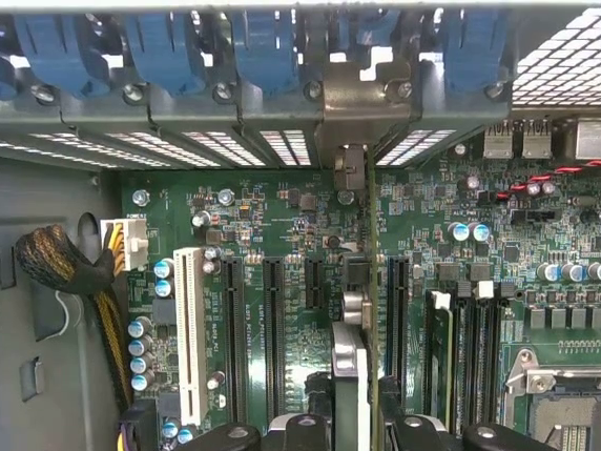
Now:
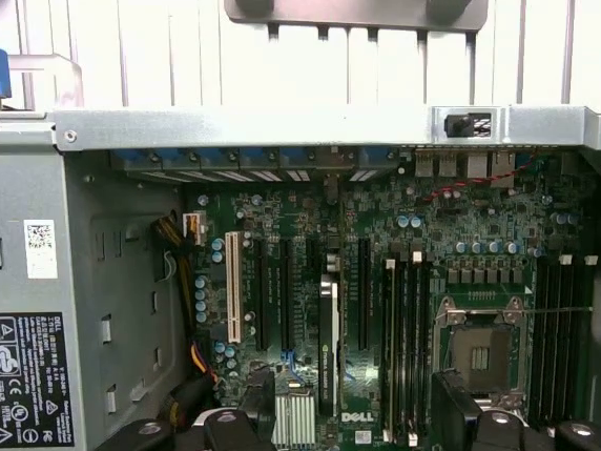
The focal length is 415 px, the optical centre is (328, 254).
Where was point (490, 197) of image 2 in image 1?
[596, 192]
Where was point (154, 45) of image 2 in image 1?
out of view
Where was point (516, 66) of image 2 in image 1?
out of view
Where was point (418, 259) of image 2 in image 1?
[488, 293]
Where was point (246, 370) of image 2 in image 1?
out of view
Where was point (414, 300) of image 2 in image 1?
[475, 353]
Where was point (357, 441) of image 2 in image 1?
out of view
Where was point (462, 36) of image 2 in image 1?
out of view
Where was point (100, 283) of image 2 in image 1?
out of view
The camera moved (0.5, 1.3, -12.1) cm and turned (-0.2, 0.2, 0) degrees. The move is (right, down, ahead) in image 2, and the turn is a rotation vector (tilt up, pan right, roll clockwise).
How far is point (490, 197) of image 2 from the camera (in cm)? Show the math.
Same point in image 1: (596, 192)
Lens distortion: small
With the camera's turn undone = (596, 192) rotated by (0.2, -0.2, 0) degrees = (594, 191)
Disparity in x = 594 - 490 = 104 px
Pixels from centre = 594 - 328 = 266 px
Depth = (focal length × move right - pixels from centre × move ahead) / disparity = (415 × 0.5 - 266 × (-12.1)) / 104 = (207.5 - (-3218.6)) / 104 = 3426.1 / 104 = 32.9 cm
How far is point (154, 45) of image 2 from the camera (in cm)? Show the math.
Same point in image 1: out of view, so can't triangulate
Estimated depth ≈ 32.7 cm
